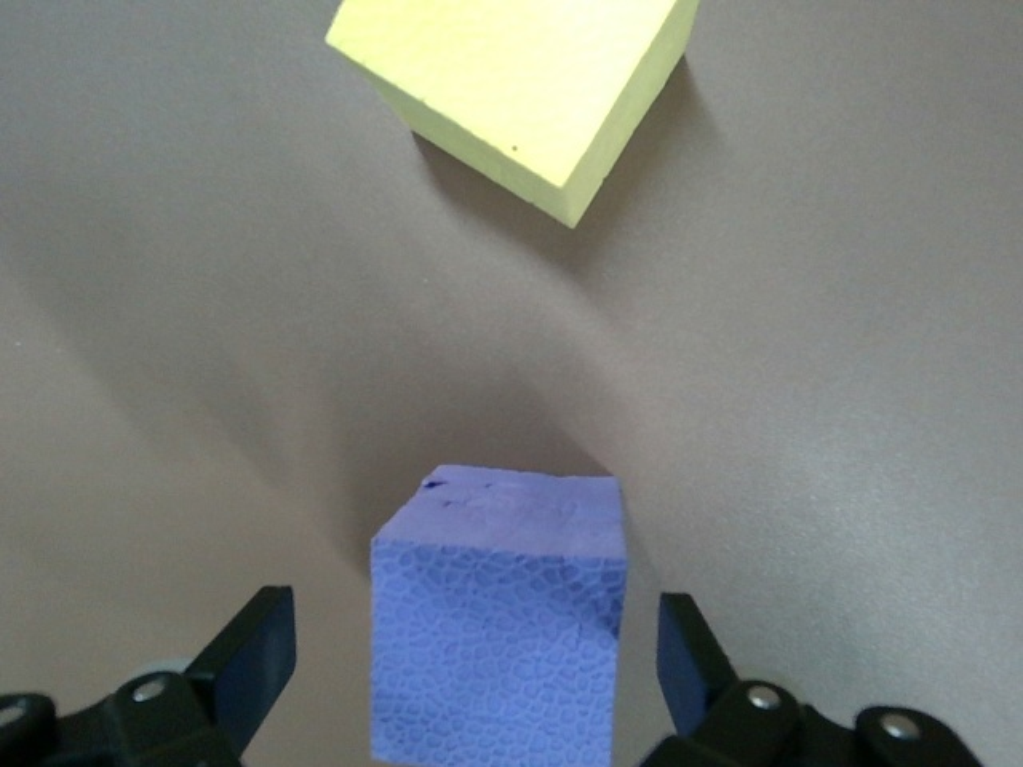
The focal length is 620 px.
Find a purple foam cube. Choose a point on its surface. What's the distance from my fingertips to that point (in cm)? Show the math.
Where the fingertips would meet: at (477, 624), depth ≈ 16.4 cm
Purple foam cube: at (499, 568), depth ≈ 14.2 cm
Forward = object depth − fingertip depth = 14.2 − 16.4 = -2.2 cm
Right of the fingertips ≈ 0.6 cm
Down from the fingertips ≈ -2.2 cm
Straight-line distance = √(forward² + right² + down²) = √((-2.2)² + 0.6² + (-2.2)²) = 3.2 cm
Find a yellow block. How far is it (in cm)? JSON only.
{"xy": [534, 88], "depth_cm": 12.5}
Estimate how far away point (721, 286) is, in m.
0.19
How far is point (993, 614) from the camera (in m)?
0.19
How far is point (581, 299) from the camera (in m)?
0.19
